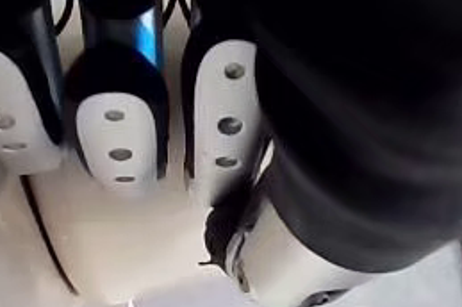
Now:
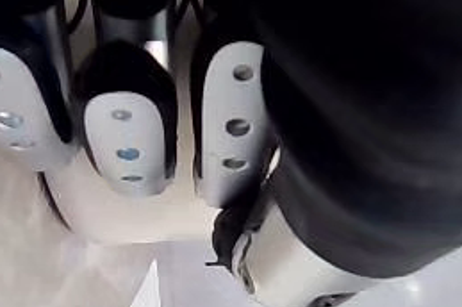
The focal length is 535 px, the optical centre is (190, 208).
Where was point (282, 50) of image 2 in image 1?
on the gripper
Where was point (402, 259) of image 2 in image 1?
on the gripper
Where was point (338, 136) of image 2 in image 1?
on the gripper
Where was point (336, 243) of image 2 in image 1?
on the gripper
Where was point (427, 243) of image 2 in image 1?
on the gripper
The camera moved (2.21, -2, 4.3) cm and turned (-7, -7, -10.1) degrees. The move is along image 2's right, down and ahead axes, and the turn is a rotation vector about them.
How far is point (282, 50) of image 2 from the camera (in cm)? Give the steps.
Match in image 1: it moves with the camera, so can't triangulate
Estimated depth ≈ 6.8 cm
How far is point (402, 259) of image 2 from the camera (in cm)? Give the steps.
Match in image 1: it moves with the camera, so can't triangulate
Estimated depth ≈ 8.2 cm
